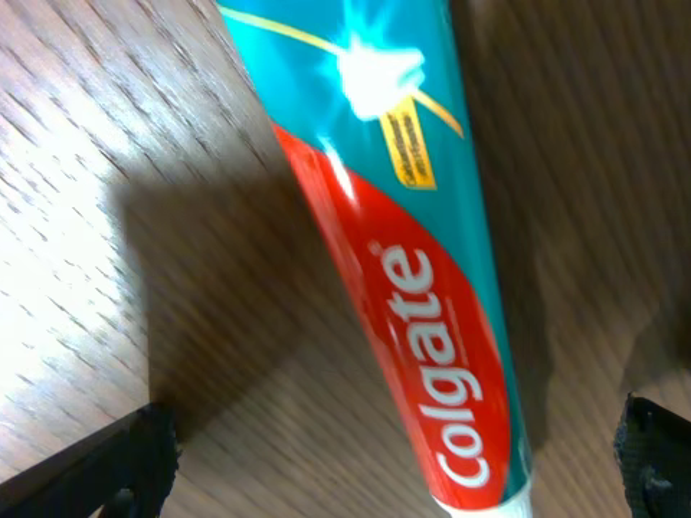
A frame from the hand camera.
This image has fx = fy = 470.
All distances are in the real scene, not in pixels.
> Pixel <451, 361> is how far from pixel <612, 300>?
~4.3 cm
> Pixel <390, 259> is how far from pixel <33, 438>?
~8.8 cm
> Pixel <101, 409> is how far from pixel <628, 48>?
~11.6 cm
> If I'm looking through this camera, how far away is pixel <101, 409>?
~9.8 cm
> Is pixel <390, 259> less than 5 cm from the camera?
no
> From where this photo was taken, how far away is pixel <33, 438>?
~10.1 cm
